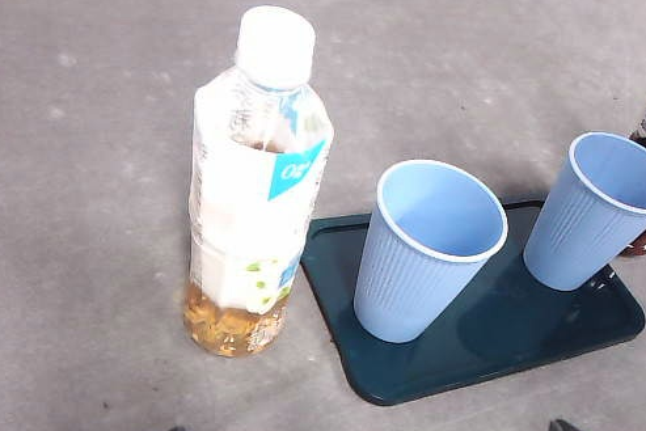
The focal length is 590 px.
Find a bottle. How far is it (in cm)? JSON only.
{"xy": [261, 123], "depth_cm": 25.3}
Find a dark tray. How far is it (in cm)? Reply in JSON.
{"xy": [509, 324], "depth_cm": 45.5}
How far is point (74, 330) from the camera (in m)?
0.36
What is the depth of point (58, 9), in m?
0.54
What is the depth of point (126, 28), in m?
0.55
